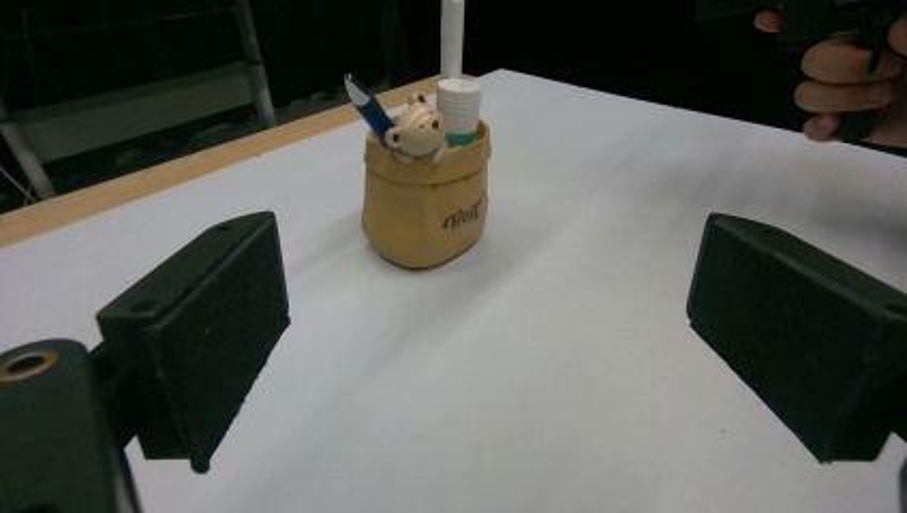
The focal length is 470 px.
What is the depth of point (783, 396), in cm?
7.8
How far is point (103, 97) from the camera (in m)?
1.421
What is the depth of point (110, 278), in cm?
28.8
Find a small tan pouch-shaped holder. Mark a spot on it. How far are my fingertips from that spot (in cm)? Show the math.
Where the fingertips would meet: pixel (494, 265), depth: about 11.2 cm
Small tan pouch-shaped holder: pixel (426, 197), depth: about 27.0 cm
Ahead = object depth - fingertip depth = 27.0 - 11.2 = 15.8 cm
Right of the fingertips: about -2.5 cm
Down from the fingertips: about -3.6 cm
Distance = sqrt(ahead^2 + right^2 + down^2) = sqrt(15.8^2 + (-2.5)^2 + (-3.6)^2) = 16.4 cm
